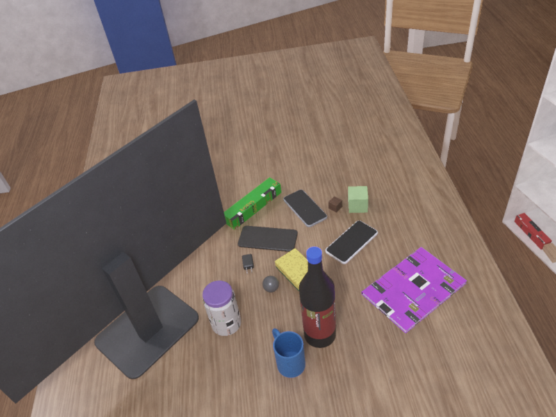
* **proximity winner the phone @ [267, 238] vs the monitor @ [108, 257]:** the monitor
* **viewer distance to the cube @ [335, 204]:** 1.49 m
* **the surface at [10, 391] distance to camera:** 1.03 m
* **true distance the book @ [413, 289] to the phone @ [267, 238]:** 0.41 m
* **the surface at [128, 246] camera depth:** 1.11 m
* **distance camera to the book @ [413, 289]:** 1.28 m
